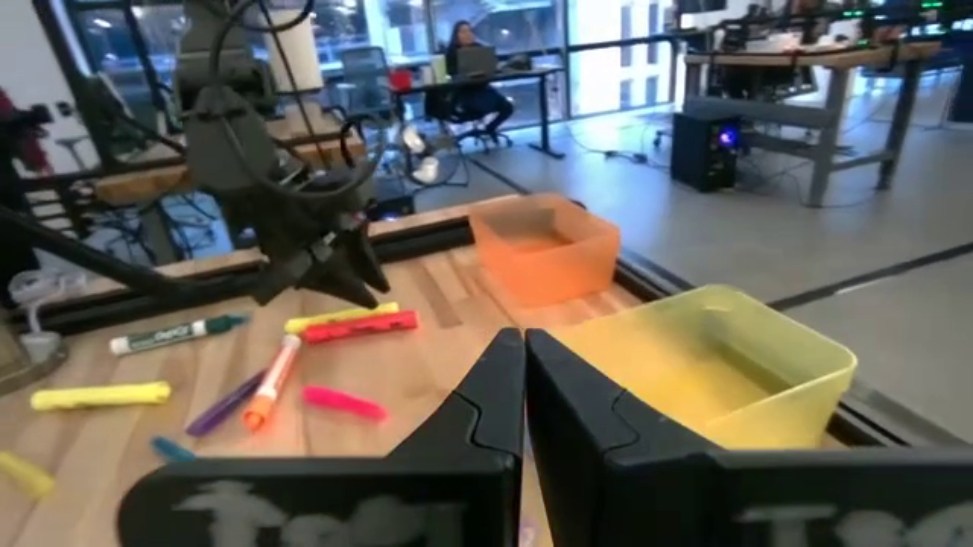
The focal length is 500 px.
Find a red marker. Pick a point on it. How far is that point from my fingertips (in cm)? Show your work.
Where the fingertips would meet: at (532, 353), depth ~ 10.9 cm
Red marker: at (393, 321), depth ~ 51.5 cm
Forward = object depth - fingertip depth = 51.5 - 10.9 = 40.6 cm
Right of the fingertips ~ -10.5 cm
Down from the fingertips ~ 3.6 cm
Distance = sqrt(forward**2 + right**2 + down**2) = sqrt(40.6**2 + (-10.5)**2 + 3.6**2) = 42.1 cm
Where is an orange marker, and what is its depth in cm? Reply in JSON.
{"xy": [268, 392], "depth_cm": 42.1}
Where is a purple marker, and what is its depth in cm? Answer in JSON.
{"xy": [204, 424], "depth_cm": 40.3}
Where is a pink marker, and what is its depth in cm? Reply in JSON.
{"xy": [329, 397], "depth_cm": 41.9}
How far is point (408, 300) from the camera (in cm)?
58.1
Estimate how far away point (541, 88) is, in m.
4.669
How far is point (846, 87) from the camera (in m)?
2.620
